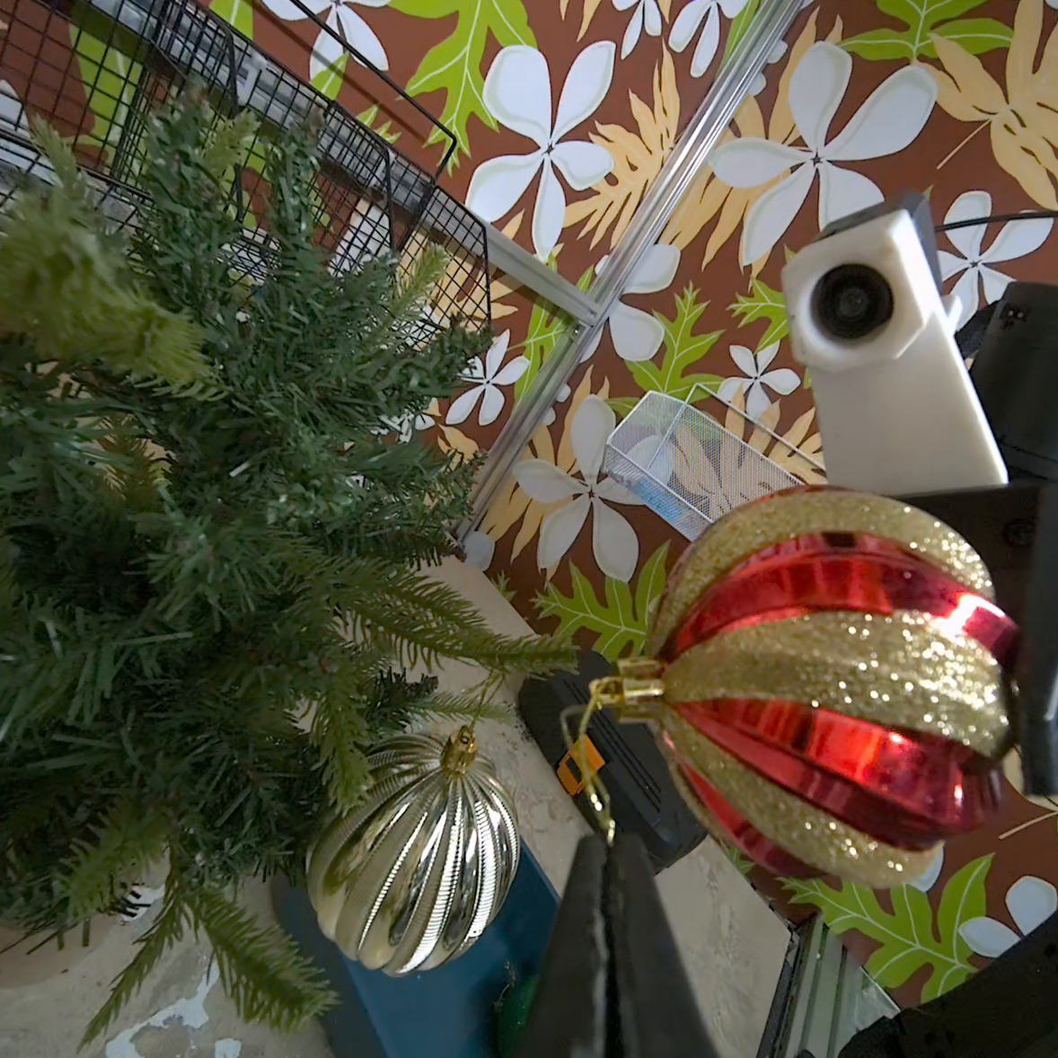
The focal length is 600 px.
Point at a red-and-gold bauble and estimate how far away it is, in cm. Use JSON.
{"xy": [832, 690], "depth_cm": 9.8}
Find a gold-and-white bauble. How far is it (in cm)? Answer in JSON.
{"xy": [416, 858], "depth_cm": 20.0}
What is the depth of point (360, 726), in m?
0.205
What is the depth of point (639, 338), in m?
0.878
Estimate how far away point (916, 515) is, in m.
0.114
